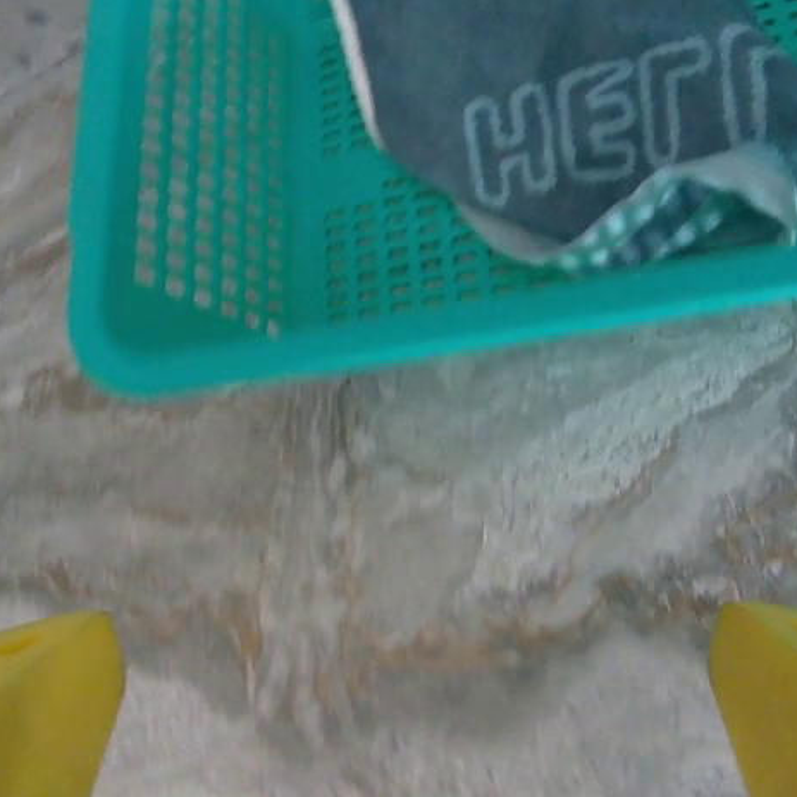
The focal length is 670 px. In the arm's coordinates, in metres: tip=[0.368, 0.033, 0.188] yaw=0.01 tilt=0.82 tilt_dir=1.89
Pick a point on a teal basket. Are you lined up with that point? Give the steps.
Teal basket: at (255, 247)
Spot straight below the gripper: (556, 620)
Offset right in the image ≈ -0.111 m
Offset up in the image ≈ 0.155 m
Image right, in the arm's axes = (cos(yaw), sin(yaw)) = (cos(0.01), sin(0.01)) = (1.000, 0.010)
Image up, in the arm's axes = (-sin(yaw), cos(yaw)) = (-0.010, 1.000)
Move = offset right * image right + offset up * image up = -0.111 * (1.000, 0.010) + 0.155 * (-0.010, 1.000) = (-0.113, 0.154) m
Goal = tip + move = (0.368, 0.033) + (-0.113, 0.154) = (0.255, 0.187) m
Length of the move = sqrt((-0.113)^2 + 0.154^2) = 0.191 m
Lined up (within 0.02 m)? 0.191 >= 0.02, so no
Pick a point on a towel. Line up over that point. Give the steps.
Towel: at (606, 117)
Spot straight below the gripper: (556, 620)
Offset right in the image ≈ 0.039 m
Offset up in the image ≈ 0.187 m
Image right, in the arm's axes = (cos(yaw), sin(yaw)) = (cos(0.01), sin(0.01)) = (1.000, 0.010)
Image up, in the arm's axes = (-sin(yaw), cos(yaw)) = (-0.010, 1.000)
Move = offset right * image right + offset up * image up = 0.039 * (1.000, 0.010) + 0.187 * (-0.010, 1.000) = (0.037, 0.187) m
Goal = tip + move = (0.368, 0.033) + (0.037, 0.187) = (0.405, 0.220) m
Length of the move = sqrt(0.037^2 + 0.187^2) = 0.191 m
Already lined up (within 0.02 m)? 0.191 >= 0.02, so no
